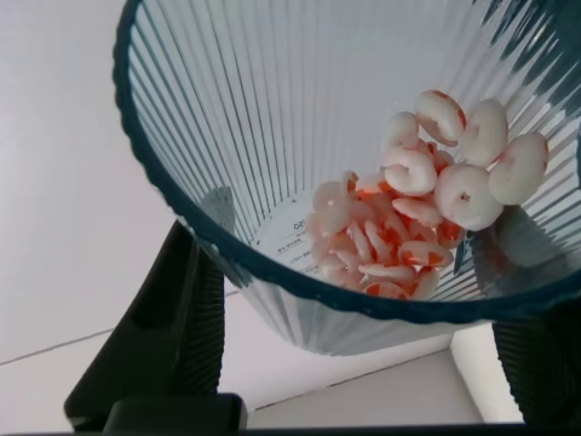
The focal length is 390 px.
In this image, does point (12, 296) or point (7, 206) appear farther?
point (12, 296)

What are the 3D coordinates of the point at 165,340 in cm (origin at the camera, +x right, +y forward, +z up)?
(-2.3, 7.4, -2.3)

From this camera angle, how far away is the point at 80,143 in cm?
25.8

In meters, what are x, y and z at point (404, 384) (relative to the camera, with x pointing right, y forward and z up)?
(0.208, 0.694, -0.302)

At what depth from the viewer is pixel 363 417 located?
679 millimetres

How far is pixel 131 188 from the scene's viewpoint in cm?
29.0

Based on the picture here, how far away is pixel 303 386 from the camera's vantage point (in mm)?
698

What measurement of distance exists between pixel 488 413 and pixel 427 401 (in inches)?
3.88

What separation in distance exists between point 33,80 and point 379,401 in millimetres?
684

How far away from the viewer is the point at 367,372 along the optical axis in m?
0.716

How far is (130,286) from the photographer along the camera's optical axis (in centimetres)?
36.8

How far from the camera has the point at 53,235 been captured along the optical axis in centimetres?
30.7

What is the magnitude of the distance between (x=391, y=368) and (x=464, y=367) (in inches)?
5.06

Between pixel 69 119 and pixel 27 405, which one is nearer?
pixel 69 119

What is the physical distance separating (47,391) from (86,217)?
0.928ft

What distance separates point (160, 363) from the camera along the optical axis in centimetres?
7.1

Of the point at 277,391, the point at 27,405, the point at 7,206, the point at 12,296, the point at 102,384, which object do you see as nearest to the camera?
the point at 102,384
